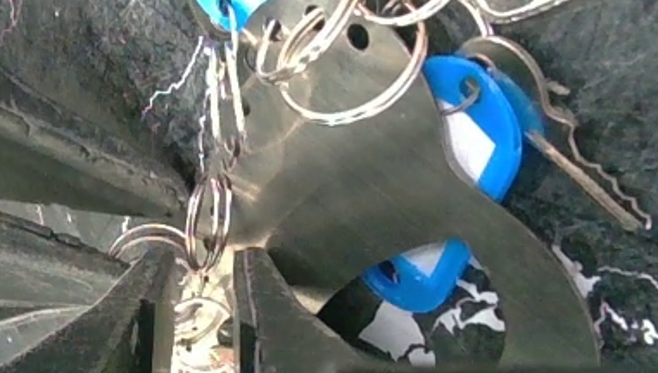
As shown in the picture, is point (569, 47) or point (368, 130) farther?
point (368, 130)

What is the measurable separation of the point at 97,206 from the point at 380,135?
83 mm

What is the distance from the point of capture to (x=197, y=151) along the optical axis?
0.16m

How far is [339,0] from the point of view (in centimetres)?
11.1

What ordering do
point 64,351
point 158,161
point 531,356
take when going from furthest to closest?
point 158,161 → point 531,356 → point 64,351

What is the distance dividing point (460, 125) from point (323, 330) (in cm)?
3.5

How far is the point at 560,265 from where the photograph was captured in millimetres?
107

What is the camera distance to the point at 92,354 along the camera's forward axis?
0.285 ft

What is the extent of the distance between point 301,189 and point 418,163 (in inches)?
1.09

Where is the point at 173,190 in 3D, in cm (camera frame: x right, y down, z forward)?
(-3.5, 0.1, 16.3)

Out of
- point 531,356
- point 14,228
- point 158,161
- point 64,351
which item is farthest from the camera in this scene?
point 158,161

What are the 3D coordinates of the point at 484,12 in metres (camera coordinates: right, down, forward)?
(0.020, -0.023, 0.103)

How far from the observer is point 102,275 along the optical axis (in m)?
0.15

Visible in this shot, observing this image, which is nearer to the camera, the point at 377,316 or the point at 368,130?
the point at 368,130

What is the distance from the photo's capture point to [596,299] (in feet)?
0.36

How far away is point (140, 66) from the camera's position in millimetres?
163

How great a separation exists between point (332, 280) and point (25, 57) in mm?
118

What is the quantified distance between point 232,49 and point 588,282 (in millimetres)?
70

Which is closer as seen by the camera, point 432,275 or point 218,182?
point 432,275

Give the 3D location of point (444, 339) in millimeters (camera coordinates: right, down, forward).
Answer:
(19, 26, 131)

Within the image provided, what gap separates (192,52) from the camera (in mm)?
149

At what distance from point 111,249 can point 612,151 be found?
0.15 metres

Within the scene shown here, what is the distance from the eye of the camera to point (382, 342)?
0.14m
